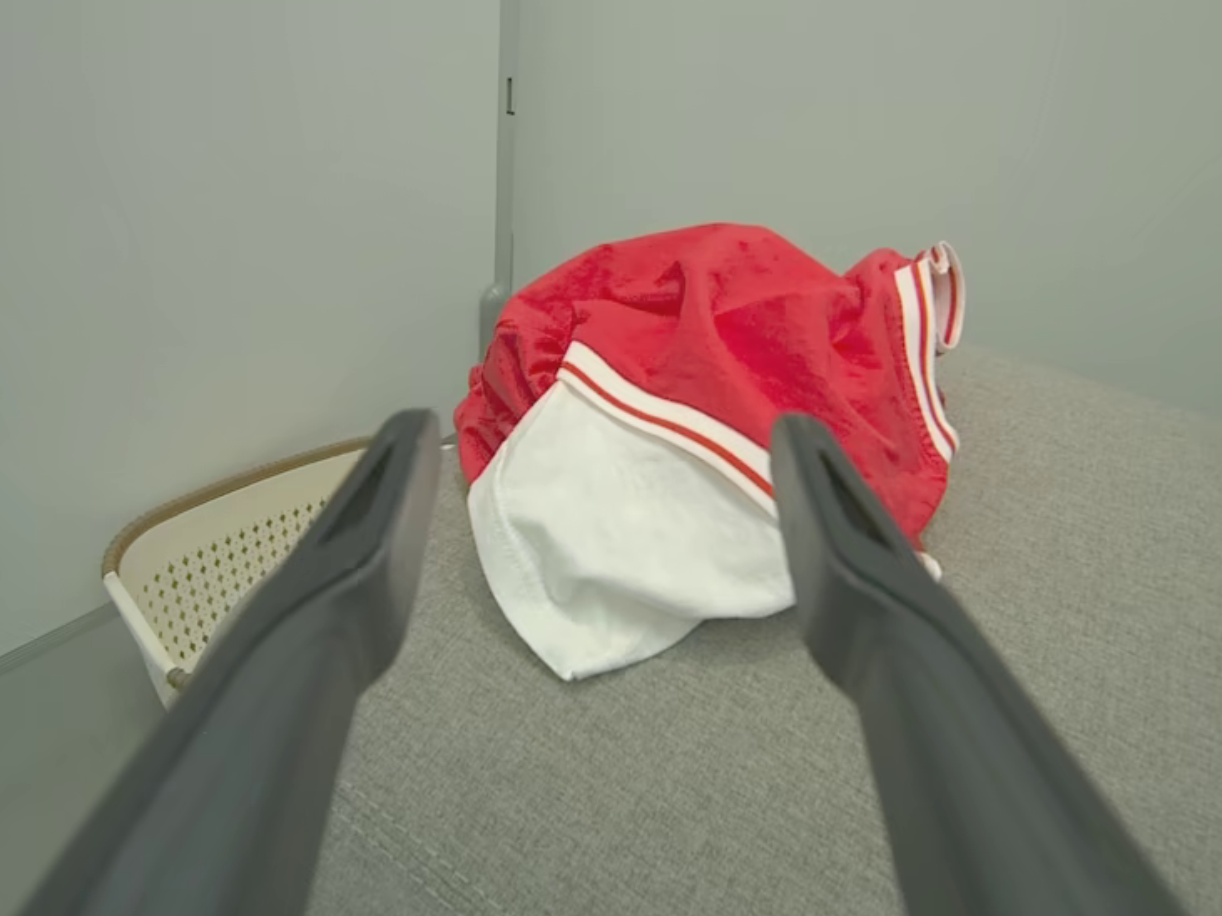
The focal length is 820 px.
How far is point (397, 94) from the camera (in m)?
0.704
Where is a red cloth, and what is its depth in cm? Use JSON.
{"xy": [753, 335], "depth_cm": 31.4}
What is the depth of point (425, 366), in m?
0.845
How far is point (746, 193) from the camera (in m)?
0.919
